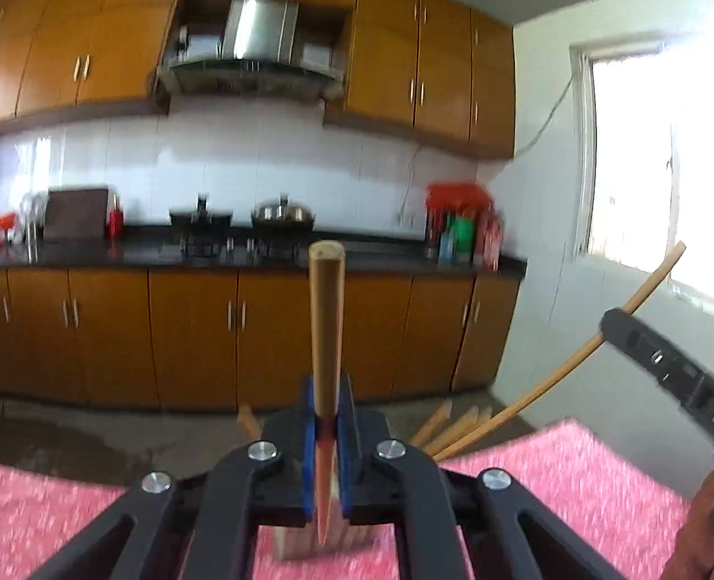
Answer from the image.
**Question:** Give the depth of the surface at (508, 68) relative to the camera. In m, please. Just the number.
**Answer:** 1.72

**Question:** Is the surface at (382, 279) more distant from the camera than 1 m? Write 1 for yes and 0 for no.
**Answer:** 1

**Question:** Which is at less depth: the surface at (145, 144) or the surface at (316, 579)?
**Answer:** surface at (316, 579)

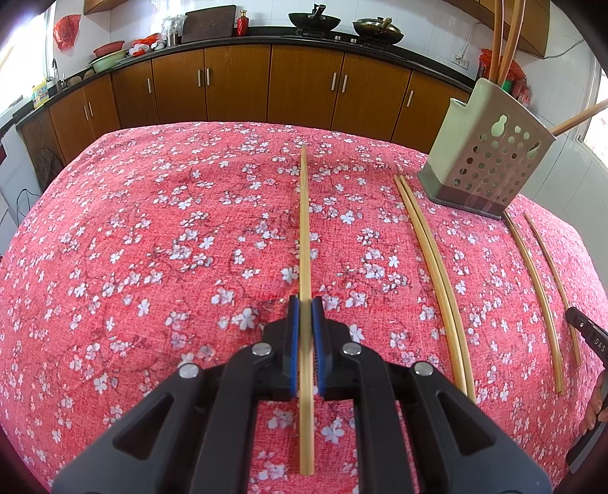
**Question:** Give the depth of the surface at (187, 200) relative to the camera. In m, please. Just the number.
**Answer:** 0.17

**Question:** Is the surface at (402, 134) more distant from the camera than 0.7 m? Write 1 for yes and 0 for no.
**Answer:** 1

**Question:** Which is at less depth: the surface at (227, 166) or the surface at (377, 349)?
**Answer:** surface at (377, 349)

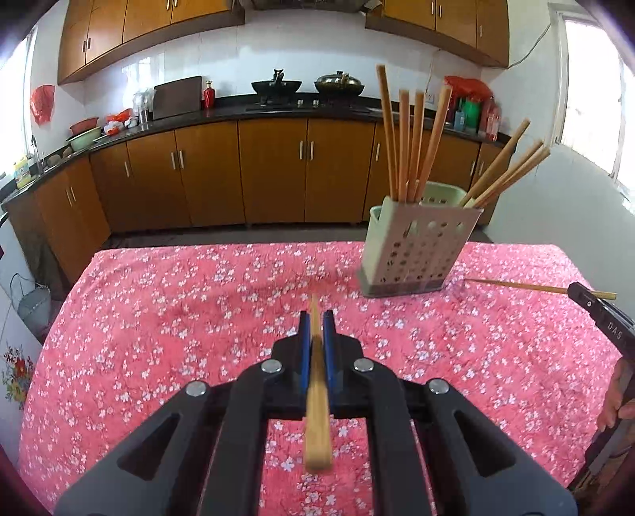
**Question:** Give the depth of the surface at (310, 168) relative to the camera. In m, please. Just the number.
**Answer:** 1.33

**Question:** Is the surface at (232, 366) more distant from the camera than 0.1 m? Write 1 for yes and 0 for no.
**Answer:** 1

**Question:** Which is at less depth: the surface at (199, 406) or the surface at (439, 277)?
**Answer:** surface at (199, 406)

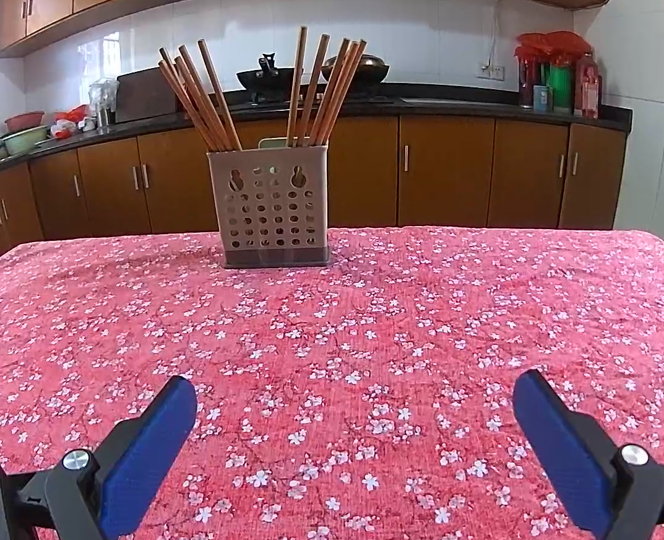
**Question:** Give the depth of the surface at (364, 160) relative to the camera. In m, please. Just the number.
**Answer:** 1.51

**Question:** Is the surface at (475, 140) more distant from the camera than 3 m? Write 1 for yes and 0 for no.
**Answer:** 0

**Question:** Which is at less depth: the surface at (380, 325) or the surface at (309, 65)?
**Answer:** surface at (380, 325)

